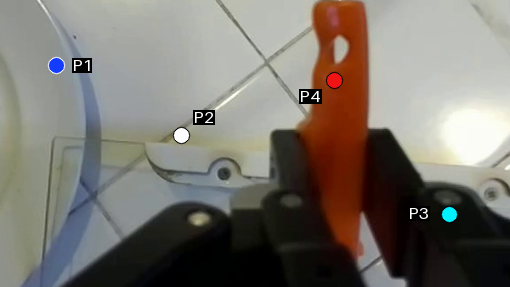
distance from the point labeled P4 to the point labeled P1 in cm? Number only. 18.9
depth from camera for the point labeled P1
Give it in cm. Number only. 30.7
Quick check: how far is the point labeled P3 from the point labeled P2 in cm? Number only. 21.5
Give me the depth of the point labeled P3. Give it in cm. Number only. 12.7
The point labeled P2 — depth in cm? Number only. 32.8
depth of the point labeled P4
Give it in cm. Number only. 16.0
